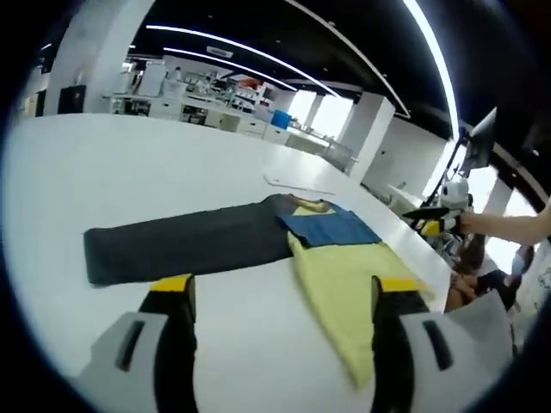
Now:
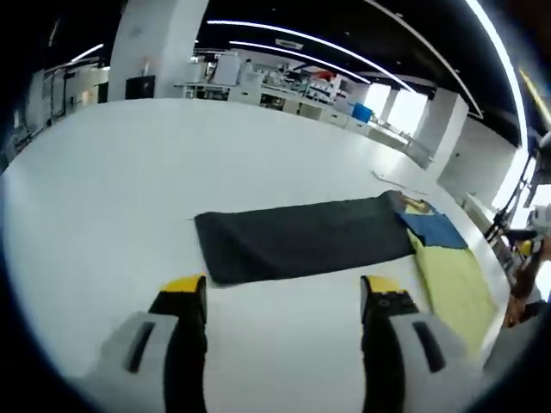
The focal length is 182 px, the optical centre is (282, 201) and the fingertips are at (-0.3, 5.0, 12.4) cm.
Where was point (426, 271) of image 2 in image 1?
[305, 274]
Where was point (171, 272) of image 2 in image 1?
[57, 284]
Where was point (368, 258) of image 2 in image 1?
[238, 263]
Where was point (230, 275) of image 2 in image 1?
[103, 280]
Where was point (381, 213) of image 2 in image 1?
[261, 218]
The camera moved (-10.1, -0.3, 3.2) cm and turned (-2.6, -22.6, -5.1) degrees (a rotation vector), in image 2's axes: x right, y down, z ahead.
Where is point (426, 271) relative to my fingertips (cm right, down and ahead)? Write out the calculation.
Match in image 1: (305, 274)
Lens distortion: too large to triangulate
Estimated depth ≈ 20.0 cm
Right of the camera ≈ 22.5 cm
Down from the camera ≈ 10.8 cm
Offset = (right, down, depth) − fingertips = (22.5, 10.8, 20.0) − (-0.3, 5.0, 12.4) = (22.8, 5.8, 7.6) cm
Between the fingers? no
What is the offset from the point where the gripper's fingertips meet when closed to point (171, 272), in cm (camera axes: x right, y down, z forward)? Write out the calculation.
Match in image 1: (57, 284)
Lens distortion: too large to triangulate
Estimated depth ≈ 13.4 cm
Right of the camera ≈ -10.1 cm
Down from the camera ≈ 6.4 cm
Offset = (right, down, depth) − fingertips = (-10.1, 6.4, 13.4) − (-0.3, 5.0, 12.4) = (-9.8, 1.4, 1.0) cm
Between the fingers? no
